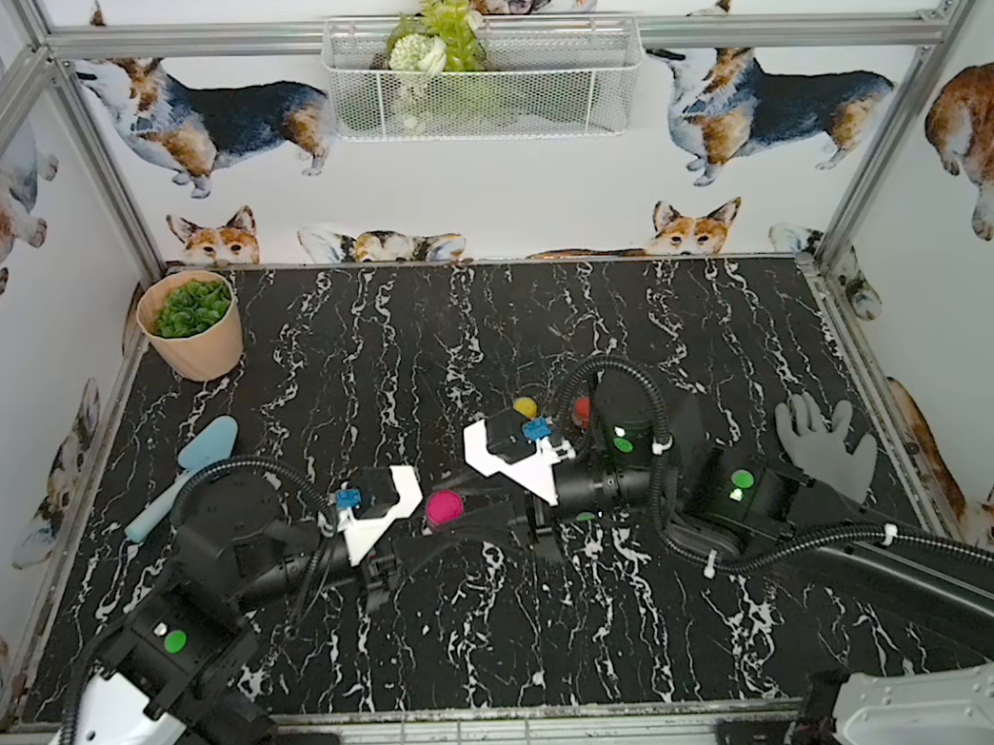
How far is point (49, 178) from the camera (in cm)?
96.8
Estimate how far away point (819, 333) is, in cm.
114.0
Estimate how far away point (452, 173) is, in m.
1.163
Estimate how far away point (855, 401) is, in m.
1.057
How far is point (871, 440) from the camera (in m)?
1.005
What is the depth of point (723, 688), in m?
0.809
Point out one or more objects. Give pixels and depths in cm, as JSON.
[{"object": "green fern plant", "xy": [442, 36], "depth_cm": 83.9}, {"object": "beige pot with green plant", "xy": [188, 317], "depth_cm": 101.7}]
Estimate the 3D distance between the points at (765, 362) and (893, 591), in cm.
67.2
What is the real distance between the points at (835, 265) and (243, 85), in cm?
103.5
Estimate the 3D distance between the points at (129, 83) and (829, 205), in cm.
111.6
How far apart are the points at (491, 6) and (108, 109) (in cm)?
57.3
